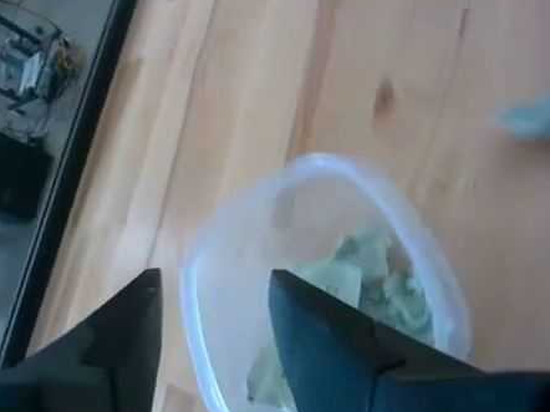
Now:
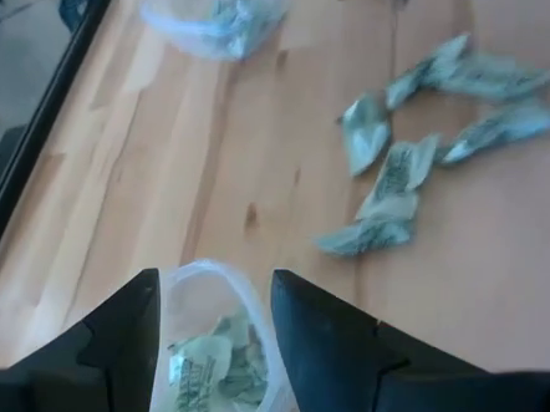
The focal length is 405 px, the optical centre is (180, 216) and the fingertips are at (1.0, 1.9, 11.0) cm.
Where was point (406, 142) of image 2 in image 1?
out of view
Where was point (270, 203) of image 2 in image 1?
[416, 75]
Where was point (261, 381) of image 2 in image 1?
[409, 325]
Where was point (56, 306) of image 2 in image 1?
[144, 228]
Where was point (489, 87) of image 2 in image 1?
out of view
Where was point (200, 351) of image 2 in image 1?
[316, 281]
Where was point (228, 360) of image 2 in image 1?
[357, 293]
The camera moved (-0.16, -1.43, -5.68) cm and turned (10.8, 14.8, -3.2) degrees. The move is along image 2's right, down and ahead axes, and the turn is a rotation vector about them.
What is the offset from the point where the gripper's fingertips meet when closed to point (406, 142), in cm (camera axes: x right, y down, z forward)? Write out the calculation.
Same point in image 1: out of view, so can't triangulate
Depth ≈ 22.5 cm
Right of the camera ≈ 12.7 cm
Down from the camera ≈ -4.2 cm
Offset = (right, down, depth) − fingertips = (12.7, -4.2, 22.5) − (1.0, 1.9, 11.0) = (11.7, -6.1, 11.5) cm
Between the fingers? no
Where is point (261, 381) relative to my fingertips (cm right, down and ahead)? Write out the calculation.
Same point in image 1: (409, 325)
Lens distortion: small
Corrected for the turn = (409, 325) rotated by (-10.8, -14.8, 3.2) degrees = (289, 406)
Shift in x = 289 − 261 = 28 px
Pixels from centre = 289 − 180 = 109 px
Depth = (focal length × move right − pixels from centre × move ahead) ÷ shift = (405 × (-0.16) − 109 × (-5.68)) ÷ 28 = (-64.8 − (-619.12)) ÷ 28 = 554.32 ÷ 28 = 19.8 cm
Right of the camera = (x − centre x) × depth ÷ focal length = (261 − 180) × 19.8 ÷ 405 = 4.0 cm
Down from the camera = (y − centre y) × depth ÷ focal length = (381 − 216) × 19.8 ÷ 405 = 8.1 cm
Offset = (right, down, depth) − fingertips = (4.0, 8.1, 19.8) − (1.0, 1.9, 11.0) = (3.0, 6.2, 8.8) cm
Between the fingers? no
